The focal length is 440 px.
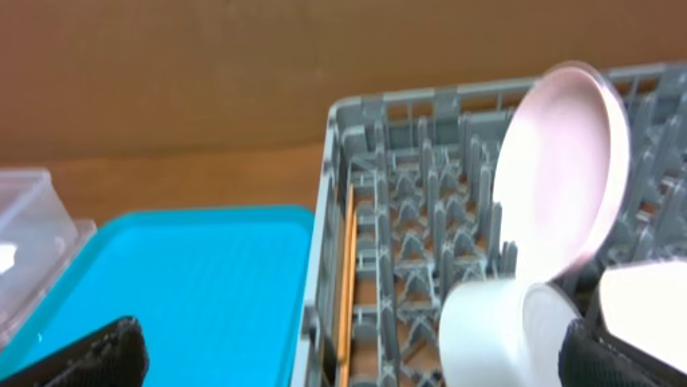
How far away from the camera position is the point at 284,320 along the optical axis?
43.6 centimetres

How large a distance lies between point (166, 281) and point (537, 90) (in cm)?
44.5

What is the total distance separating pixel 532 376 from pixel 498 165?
0.816ft

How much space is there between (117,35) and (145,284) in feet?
1.189

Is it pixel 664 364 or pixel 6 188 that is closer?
pixel 664 364

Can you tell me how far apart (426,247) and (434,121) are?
18.7cm

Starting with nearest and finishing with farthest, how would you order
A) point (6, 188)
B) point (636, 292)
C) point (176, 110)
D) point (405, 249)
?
point (636, 292)
point (405, 249)
point (6, 188)
point (176, 110)

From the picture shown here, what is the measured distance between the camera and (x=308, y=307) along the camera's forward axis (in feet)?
1.065

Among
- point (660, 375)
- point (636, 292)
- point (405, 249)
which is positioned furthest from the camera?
point (405, 249)

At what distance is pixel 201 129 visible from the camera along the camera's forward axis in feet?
2.306

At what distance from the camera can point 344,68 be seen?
60.6 cm

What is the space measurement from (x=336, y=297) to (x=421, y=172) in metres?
0.229

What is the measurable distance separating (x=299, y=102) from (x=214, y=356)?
37.7 centimetres

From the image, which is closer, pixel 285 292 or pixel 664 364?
pixel 664 364

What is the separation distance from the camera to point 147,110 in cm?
69.4

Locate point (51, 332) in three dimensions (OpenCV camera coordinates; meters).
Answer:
(-0.313, 0.149, 0.471)

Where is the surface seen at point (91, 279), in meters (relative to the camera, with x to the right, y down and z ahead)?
(-0.301, 0.103, 0.525)

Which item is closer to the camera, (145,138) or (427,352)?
(427,352)

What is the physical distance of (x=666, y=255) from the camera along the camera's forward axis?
41.0 cm

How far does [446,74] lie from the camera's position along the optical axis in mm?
592

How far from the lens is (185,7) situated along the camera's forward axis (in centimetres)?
57.9

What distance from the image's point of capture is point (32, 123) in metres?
0.745

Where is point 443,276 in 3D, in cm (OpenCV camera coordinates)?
(9.2, 7.6, 39.9)
